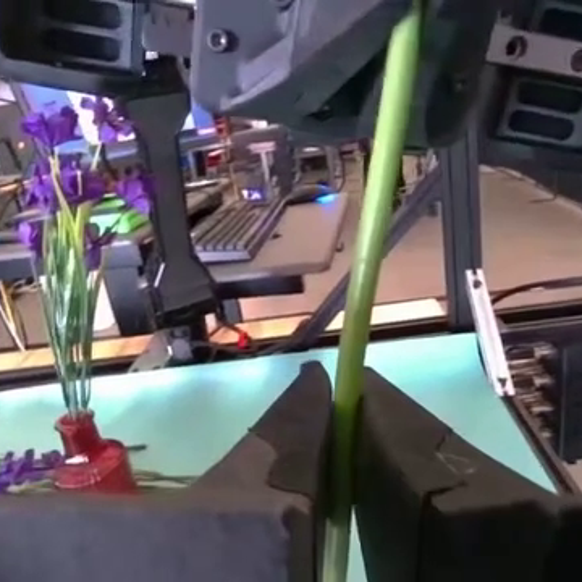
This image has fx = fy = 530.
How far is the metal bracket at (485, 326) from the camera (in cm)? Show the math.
True size ≈ 14.7 cm
Opposite edges: (472, 271), (503, 394)
Apparent size = √((503 − 472)² + (394 − 271)²) = 127 px
Distance from the camera = focal length × true size / apparent size = 530 × 14.7 / 127 = 61.3 cm
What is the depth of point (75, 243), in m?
0.369
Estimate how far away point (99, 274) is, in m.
0.398
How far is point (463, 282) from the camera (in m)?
0.628
